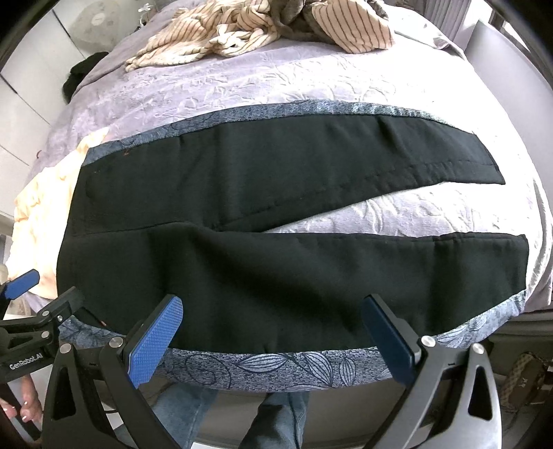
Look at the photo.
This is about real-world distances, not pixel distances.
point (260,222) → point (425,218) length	7.7 inches.
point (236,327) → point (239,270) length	2.3 inches.
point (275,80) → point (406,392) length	16.3 inches.
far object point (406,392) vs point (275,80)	Point (275,80).
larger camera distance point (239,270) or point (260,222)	Point (260,222).
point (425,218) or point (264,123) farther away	Point (264,123).
